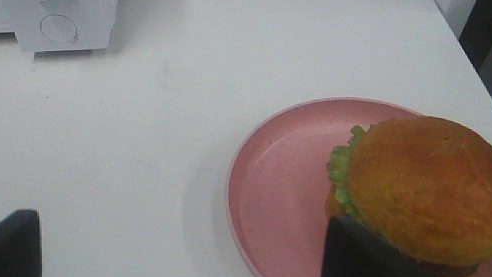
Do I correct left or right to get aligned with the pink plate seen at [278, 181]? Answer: I'd say right.
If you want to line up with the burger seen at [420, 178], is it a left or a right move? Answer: Pretty sure it's right.
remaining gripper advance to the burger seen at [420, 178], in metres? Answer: 0.161 m.
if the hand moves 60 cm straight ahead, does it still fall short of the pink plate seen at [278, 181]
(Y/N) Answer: N
